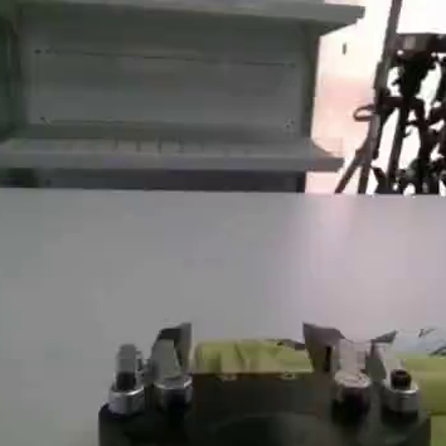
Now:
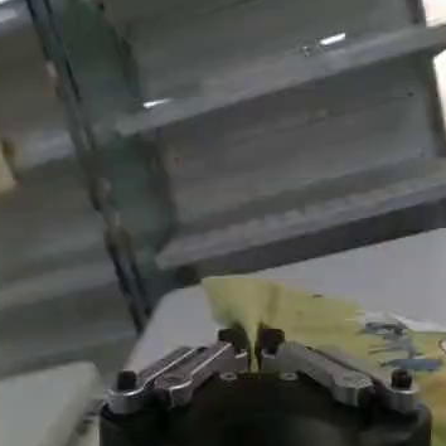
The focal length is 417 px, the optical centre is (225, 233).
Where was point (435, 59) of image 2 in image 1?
[321, 39]
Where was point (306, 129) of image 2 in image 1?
[187, 65]
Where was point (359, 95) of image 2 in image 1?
[247, 48]
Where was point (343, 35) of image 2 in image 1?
out of view
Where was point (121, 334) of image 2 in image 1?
out of view
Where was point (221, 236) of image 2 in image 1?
[64, 149]
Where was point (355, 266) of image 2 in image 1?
[169, 207]
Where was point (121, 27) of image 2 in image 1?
out of view
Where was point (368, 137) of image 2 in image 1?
[244, 95]
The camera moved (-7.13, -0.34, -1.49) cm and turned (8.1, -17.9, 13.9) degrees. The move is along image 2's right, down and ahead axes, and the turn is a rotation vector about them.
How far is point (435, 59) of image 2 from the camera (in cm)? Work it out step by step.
In image 1: (321, 39)
Lens distortion: small
Corrected for the turn = (321, 39) rotated by (-8.1, 17.9, -13.9) degrees = (414, 56)
Disparity in x = 414 - 435 = -21 px
Pixels from centre = 414 - 225 = 189 px
Depth = (focal length × move right - pixels from centre × move ahead) / disparity = (417 × (-7.13) - 189 × (-1.49)) / (-21) = (-2973.21 - (-281.61)) / (-21) = -2691.6 / (-21) = 128.2 cm
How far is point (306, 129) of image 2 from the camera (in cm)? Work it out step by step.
In image 1: (187, 65)
Lens distortion: small
Corrected for the turn = (187, 65) rotated by (-8.1, 17.9, -13.9) degrees = (285, 127)
Disparity in x = 285 - 306 = -21 px
Pixels from centre = 285 - 225 = 60 px
Depth = (focal length × move right - pixels from centre × move ahead) / disparity = (417 × (-7.13) - 60 × (-1.49)) / (-21) = (-2973.21 - (-89.4)) / (-21) = -2883.81 / (-21) = 137.3 cm
